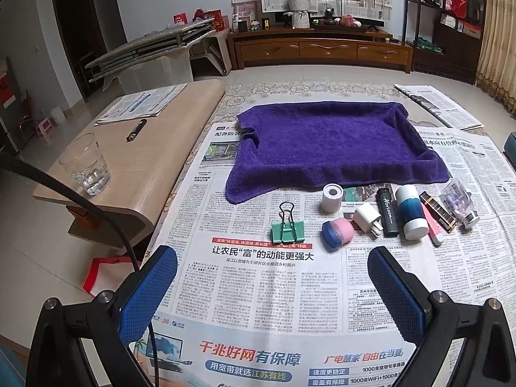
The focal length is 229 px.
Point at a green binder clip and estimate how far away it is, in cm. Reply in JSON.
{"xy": [287, 227], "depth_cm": 28.7}
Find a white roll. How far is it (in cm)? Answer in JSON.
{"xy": [331, 197], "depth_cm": 29.8}
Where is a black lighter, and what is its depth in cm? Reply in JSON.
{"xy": [387, 212], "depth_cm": 29.2}
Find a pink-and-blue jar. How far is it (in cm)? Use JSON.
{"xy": [336, 234], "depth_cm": 26.8}
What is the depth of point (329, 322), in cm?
21.2
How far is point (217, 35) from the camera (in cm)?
174.1
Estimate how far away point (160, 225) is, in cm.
32.4
